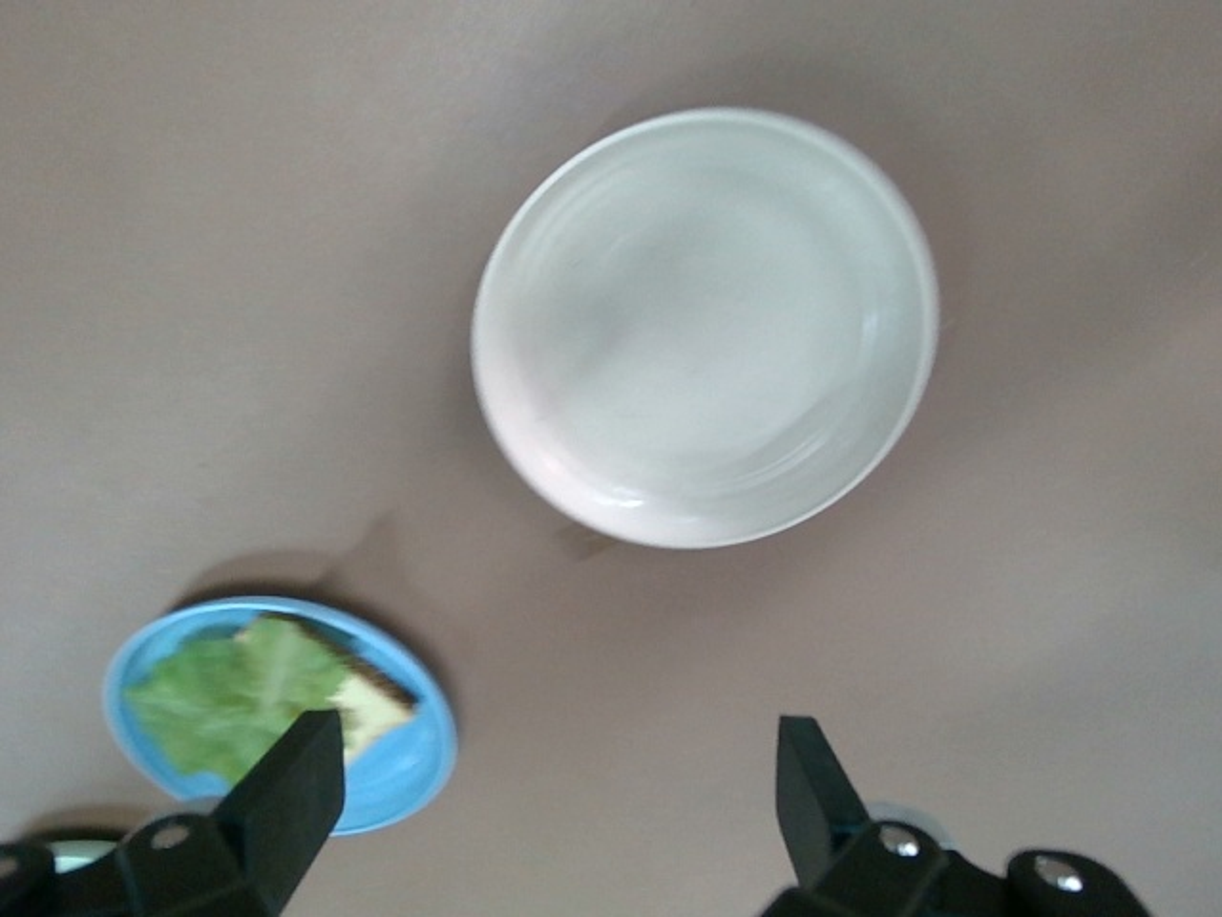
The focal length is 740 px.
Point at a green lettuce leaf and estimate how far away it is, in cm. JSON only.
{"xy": [218, 702], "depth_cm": 41.6}
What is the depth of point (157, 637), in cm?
40.4
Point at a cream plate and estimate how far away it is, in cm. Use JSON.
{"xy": [707, 329], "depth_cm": 33.8}
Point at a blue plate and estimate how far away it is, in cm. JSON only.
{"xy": [396, 778], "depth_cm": 47.8}
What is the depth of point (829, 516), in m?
0.395
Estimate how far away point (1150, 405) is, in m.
0.363
